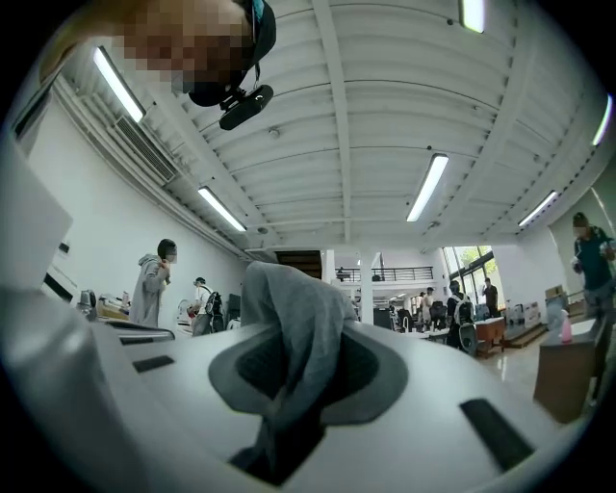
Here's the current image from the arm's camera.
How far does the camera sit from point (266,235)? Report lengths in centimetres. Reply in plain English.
Along the camera's viewing axis, point (266,235) is 360.6 cm out.
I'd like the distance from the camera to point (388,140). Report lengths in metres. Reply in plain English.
Measured from the camera, point (388,140) is 1.349 m away.
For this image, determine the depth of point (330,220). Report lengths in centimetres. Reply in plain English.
The estimated depth of point (330,220) from the camera is 250.0 cm.
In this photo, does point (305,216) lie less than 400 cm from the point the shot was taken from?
Yep.
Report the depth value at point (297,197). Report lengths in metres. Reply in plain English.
Point (297,197) appears at a camera distance of 2.413 m.
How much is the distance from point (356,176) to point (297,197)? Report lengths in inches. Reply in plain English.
The direct distance between point (356,176) and point (297,197) works out to 40.3 in.
